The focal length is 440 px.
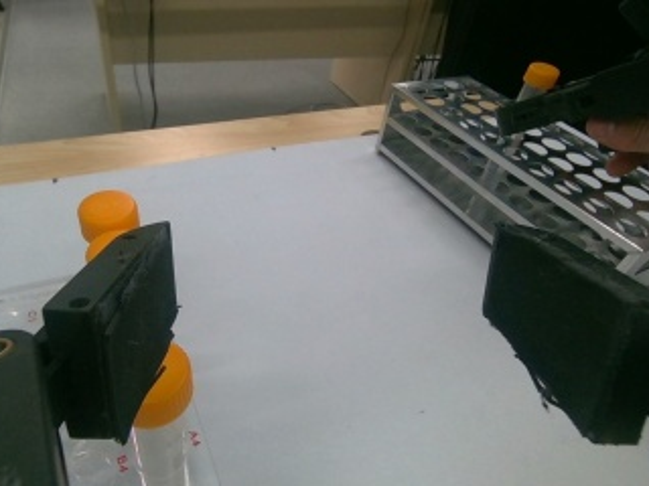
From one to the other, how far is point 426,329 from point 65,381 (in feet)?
0.85

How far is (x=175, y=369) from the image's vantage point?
112 millimetres

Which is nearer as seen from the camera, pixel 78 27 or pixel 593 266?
pixel 593 266

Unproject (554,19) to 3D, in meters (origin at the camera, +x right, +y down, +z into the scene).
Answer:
(0.589, -0.578, 1.182)

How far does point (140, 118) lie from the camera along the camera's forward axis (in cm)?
170.1

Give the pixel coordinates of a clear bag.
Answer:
(9, 304)

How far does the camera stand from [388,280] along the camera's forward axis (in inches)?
12.79

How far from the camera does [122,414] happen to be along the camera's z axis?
0.219 ft

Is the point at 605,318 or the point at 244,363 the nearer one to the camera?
the point at 605,318

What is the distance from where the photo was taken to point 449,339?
0.29 m

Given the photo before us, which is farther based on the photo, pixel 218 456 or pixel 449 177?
pixel 449 177

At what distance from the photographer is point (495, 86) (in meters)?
1.40

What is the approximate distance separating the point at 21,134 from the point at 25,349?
1.94 m

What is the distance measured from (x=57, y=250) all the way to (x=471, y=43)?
4.600 feet

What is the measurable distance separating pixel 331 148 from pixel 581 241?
23.9cm

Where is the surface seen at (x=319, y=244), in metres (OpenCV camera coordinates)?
(-0.005, 0.001, 0.342)

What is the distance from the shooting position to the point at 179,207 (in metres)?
0.35

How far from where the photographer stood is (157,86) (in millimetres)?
2037
